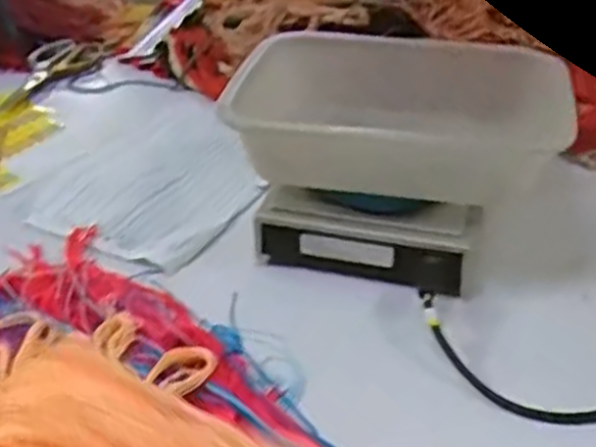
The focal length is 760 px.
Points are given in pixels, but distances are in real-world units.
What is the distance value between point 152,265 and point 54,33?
553 mm

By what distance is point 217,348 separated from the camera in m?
0.561

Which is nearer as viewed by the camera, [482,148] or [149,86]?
[482,148]

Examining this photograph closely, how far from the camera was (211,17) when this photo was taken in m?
0.993

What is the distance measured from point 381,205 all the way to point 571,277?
17.4 cm

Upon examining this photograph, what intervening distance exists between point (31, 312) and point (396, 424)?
0.999 feet

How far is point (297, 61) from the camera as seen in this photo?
728 mm

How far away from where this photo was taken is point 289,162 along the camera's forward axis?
624 millimetres

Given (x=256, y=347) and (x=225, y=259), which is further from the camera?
(x=225, y=259)

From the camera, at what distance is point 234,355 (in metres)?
0.565

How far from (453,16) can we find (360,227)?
0.346m

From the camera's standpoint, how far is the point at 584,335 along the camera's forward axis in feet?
1.975

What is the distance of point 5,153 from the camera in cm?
85.6

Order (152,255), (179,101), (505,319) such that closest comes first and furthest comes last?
(505,319) → (152,255) → (179,101)

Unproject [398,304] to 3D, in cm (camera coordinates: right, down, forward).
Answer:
(8.1, 6.5, 61.8)

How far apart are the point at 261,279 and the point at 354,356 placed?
0.348 feet

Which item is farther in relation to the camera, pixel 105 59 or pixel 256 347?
pixel 105 59

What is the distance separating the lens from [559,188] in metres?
0.767

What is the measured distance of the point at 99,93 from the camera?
0.992 m

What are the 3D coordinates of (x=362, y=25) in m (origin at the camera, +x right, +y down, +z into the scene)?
(0.073, -0.226, 0.874)

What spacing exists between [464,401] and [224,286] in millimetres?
219

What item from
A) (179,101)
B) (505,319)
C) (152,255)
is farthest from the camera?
(179,101)

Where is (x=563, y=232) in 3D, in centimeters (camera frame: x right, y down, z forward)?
(24.5, 0.9, 70.8)
